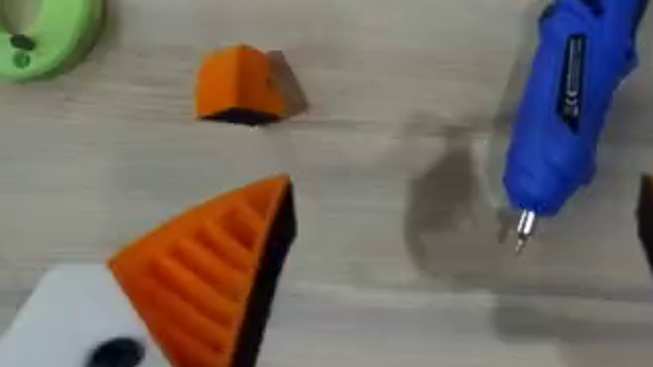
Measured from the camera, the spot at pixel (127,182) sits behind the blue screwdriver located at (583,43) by 10.0 centimetres.
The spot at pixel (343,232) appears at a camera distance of 43.9 centimetres.
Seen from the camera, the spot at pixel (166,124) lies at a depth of 45.7 centimetres.
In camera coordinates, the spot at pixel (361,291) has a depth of 43.8 centimetres.
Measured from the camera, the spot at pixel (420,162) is 42.7 centimetres away.
